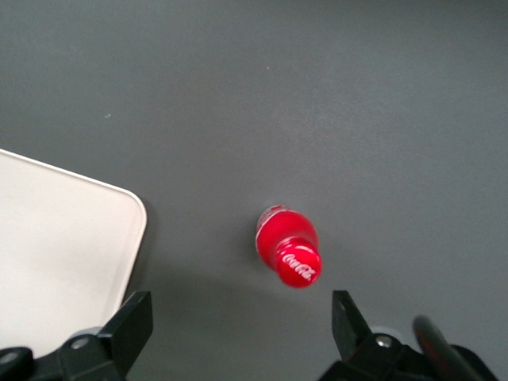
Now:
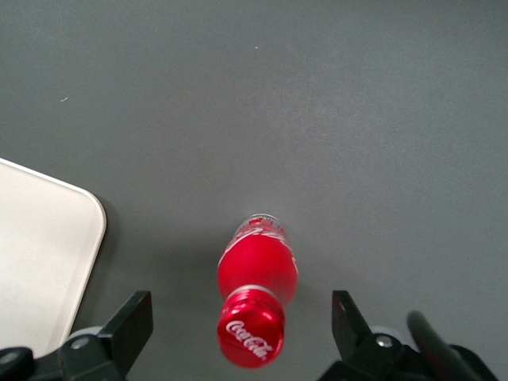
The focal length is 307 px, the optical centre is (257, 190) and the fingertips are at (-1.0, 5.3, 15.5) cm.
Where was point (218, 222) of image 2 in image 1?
[243, 213]
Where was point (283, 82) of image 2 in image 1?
[291, 95]
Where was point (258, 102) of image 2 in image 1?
[271, 112]
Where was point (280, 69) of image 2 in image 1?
[288, 84]
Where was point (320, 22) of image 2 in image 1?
[318, 46]
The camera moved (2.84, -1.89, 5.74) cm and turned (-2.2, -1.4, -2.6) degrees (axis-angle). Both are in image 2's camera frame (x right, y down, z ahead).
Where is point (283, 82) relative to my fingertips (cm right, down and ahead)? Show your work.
Same point in image 1: (291, 95)
Lens distortion: small
With the camera's turn undone = (291, 95) rotated by (2.2, 1.4, 2.6) degrees = (304, 83)
Disparity in x = 304 − 283 = 21 px
Pixels from centre = 304 − 257 = 47 px
Depth = (focal length × move right − pixels from centre × move ahead) ÷ disparity = (307 × 2.84 − 47 × 5.74) ÷ 21 = (871.88 − 269.78) ÷ 21 = 602.1 ÷ 21 = 28.7 cm
Right of the camera = (x − centre x) × depth ÷ focal length = (283 − 257) × 28.7 ÷ 307 = 2.4 cm
Down from the camera = (y − centre y) × depth ÷ focal length = (82 − 190) × 28.7 ÷ 307 = -10.1 cm
From the fingertips = (right, down, depth) − fingertips = (2.4, -10.1, 28.7) − (-1.0, 5.3, 15.5) = (3.4, -15.4, 13.2) cm
Between the fingers? no
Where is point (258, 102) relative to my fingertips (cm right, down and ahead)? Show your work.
Same point in image 1: (271, 112)
Lens distortion: small
With the camera's turn undone = (271, 112) rotated by (2.2, 1.4, 2.6) degrees = (283, 100)
Disparity in x = 283 − 258 = 25 px
Pixels from centre = 283 − 257 = 26 px
Depth = (focal length × move right − pixels from centre × move ahead) ÷ disparity = (307 × 2.84 − 26 × 5.74) ÷ 25 = (871.88 − 149.24) ÷ 25 = 722.64 ÷ 25 = 28.9 cm
Right of the camera = (x − centre x) × depth ÷ focal length = (258 − 257) × 28.9 ÷ 307 = 0.1 cm
Down from the camera = (y − centre y) × depth ÷ focal length = (102 − 190) × 28.9 ÷ 307 = -8.3 cm
From the fingertips = (right, down, depth) − fingertips = (0.1, -8.3, 28.9) − (-1.0, 5.3, 15.5) = (1.1, -13.6, 13.4) cm
Between the fingers? no
